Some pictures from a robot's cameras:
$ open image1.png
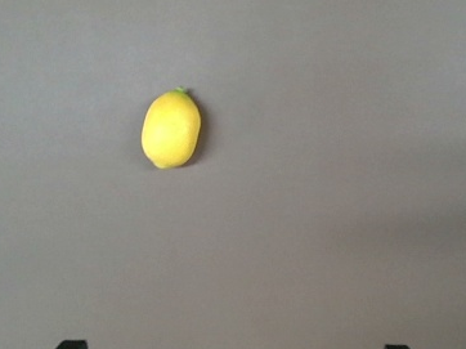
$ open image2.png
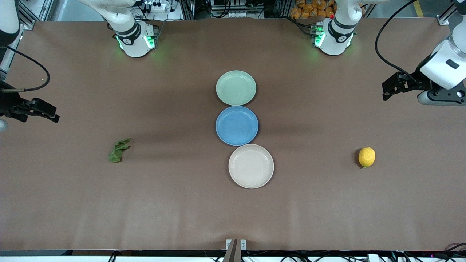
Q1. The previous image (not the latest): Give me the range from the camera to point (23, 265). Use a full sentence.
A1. Relative to the camera, point (23, 265) sits at a depth of 25.6 inches.

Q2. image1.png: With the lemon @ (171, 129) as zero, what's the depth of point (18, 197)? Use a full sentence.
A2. Along the optical axis, point (18, 197) is offset behind the lemon @ (171, 129) by 3.4 inches.

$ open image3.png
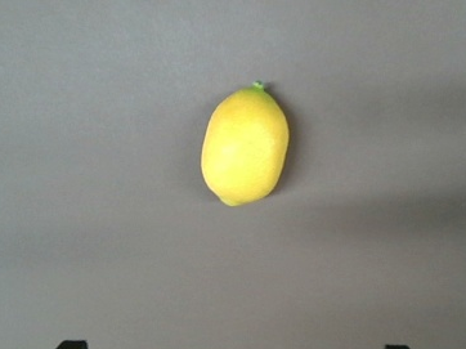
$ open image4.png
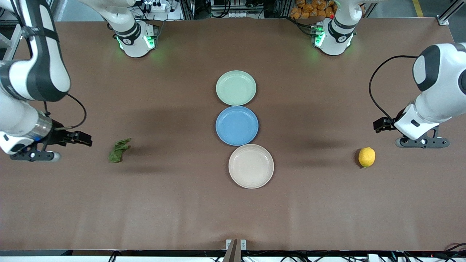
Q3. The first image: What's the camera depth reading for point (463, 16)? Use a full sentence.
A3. The range from the camera to point (463, 16) is 21.7 inches.

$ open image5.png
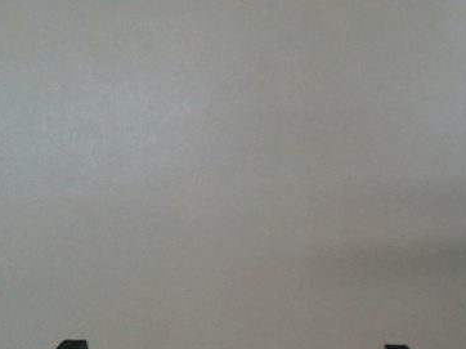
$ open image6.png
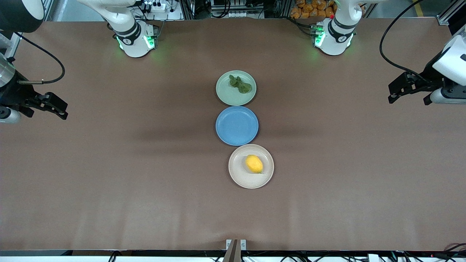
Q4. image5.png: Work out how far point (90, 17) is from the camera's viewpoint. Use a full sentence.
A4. The photo places point (90, 17) at a depth of 24.7 inches.

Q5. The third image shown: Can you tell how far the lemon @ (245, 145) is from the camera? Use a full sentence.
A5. From where the picture was taken, the lemon @ (245, 145) is about 13.9 inches away.

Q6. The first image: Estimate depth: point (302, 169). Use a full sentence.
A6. Measured from the camera, point (302, 169) is 23.4 inches away.

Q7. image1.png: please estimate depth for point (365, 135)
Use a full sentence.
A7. From the lens, point (365, 135) is about 22.9 inches away.

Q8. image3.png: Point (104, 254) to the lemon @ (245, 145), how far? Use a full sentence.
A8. Going straight from point (104, 254) to the lemon @ (245, 145) covers 7.1 inches.

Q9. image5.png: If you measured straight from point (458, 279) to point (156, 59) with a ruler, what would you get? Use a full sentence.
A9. A straight line from point (458, 279) to point (156, 59) would be 18.4 inches long.

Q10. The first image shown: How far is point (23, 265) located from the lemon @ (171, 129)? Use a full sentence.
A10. Point (23, 265) and the lemon @ (171, 129) sit about 10.9 inches from each other.

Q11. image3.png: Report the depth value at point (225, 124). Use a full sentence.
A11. The camera sees point (225, 124) at a depth of 14.1 inches.

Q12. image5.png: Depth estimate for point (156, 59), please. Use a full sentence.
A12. Point (156, 59) is at a depth of 24.6 inches.

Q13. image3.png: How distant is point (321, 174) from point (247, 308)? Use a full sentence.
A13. The straight-line distance between point (247, 308) and point (321, 174) is 5.3 inches.

